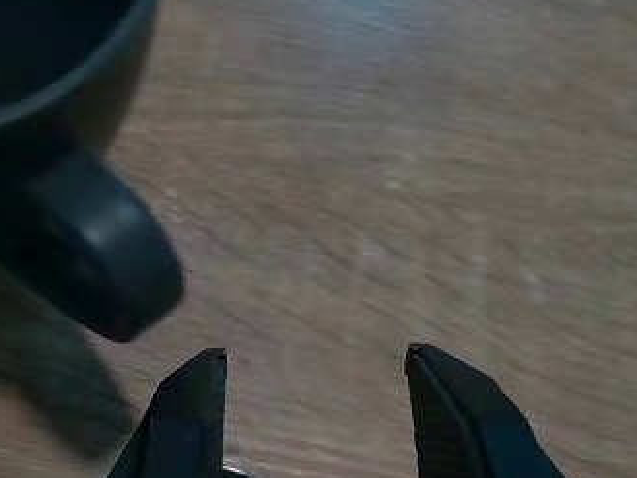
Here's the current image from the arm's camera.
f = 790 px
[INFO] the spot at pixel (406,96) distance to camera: 225 millimeters
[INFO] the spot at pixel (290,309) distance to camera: 181 millimeters
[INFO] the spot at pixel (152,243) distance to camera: 119 millimeters
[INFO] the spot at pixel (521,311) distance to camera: 194 millimeters
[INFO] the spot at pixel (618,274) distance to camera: 206 millimeters
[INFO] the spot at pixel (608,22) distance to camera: 259 millimeters
